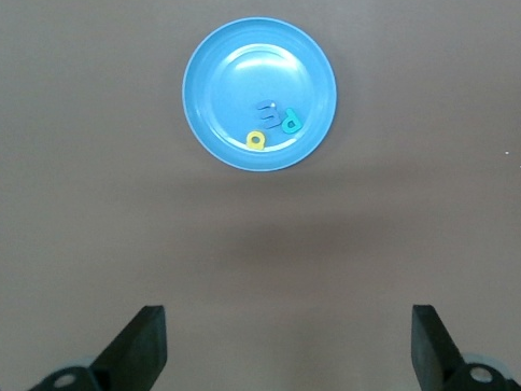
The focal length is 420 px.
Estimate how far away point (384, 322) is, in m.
0.630
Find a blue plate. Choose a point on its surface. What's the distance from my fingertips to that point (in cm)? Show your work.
Where the fingertips would meet: pixel (290, 314), depth ≈ 16.4 cm
Blue plate: pixel (259, 89), depth ≈ 55.7 cm
Ahead = object depth − fingertip depth = 55.7 − 16.4 = 39.3 cm
Right of the fingertips ≈ -6.5 cm
Down from the fingertips ≈ -15.1 cm
Distance = √(ahead² + right² + down²) = √(39.3² + (-6.5)² + (-15.1)²) = 42.6 cm
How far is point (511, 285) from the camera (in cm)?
63.0
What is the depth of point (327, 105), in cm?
55.1
